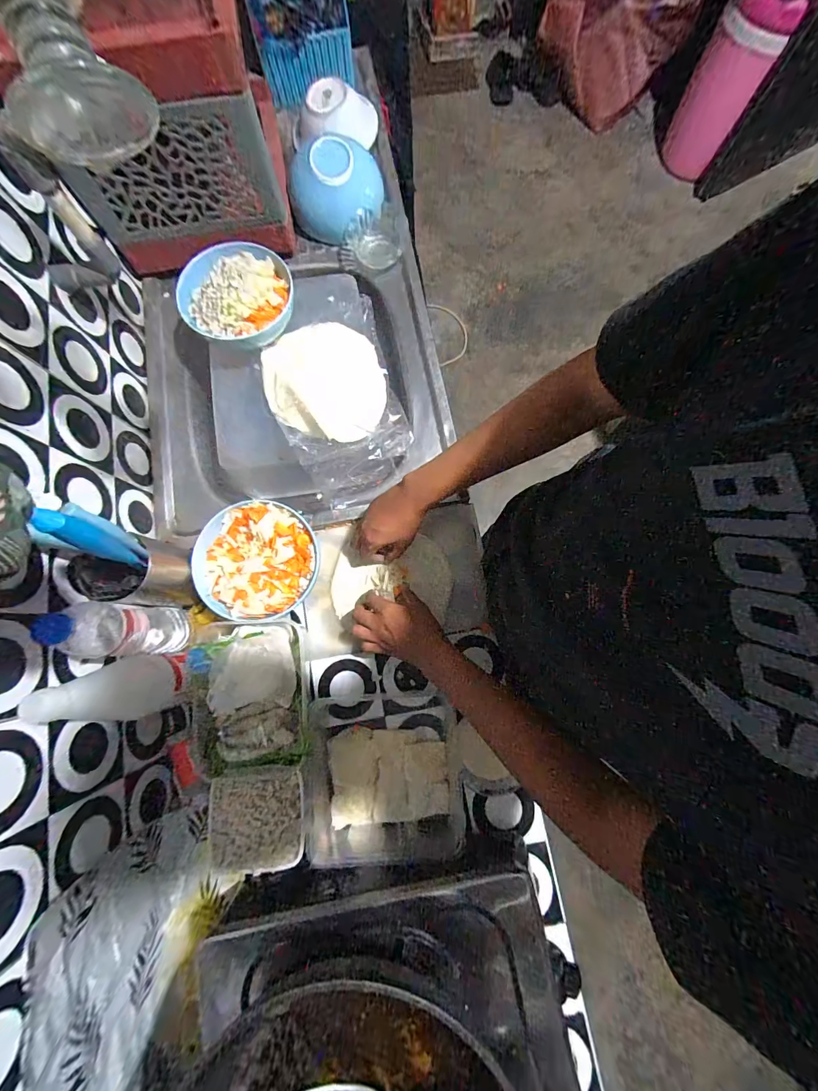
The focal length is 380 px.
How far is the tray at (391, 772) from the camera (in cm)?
53.4
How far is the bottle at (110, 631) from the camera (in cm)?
48.3
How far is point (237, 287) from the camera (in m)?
0.570
